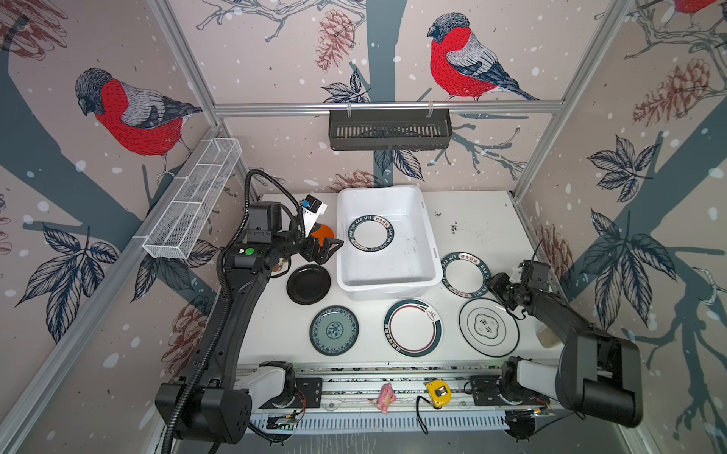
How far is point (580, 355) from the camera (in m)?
0.43
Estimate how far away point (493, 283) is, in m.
0.81
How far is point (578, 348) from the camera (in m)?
0.44
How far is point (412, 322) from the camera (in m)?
0.87
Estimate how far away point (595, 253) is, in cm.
81.9
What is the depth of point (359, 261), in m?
1.01
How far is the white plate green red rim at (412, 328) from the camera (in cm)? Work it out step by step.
Physical size ≈ 16.9 cm
Edge pixels: (392, 307), (433, 348)
Size in pixels = √((433 - 392)² + (348 - 307)²) = 58 px
Focal length ≈ 280 px
Depth = focal length × physical size / size in pixels = 280 × 16.9 / 58 = 81.6 cm
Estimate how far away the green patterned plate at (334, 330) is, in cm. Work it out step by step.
Physical size ≈ 14.6 cm
Edge pixels: (316, 348), (351, 313)
Size in pixels = √((351 - 316)² + (348 - 313)²) = 49 px
Depth = focal length × physical size / size in pixels = 280 × 14.6 / 49 = 83.4 cm
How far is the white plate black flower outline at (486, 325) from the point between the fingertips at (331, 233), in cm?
56.6
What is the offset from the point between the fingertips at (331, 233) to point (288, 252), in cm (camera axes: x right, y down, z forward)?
-7.7, 3.4, -12.4
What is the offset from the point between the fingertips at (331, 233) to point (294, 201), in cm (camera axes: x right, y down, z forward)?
-6.4, -8.1, -11.8
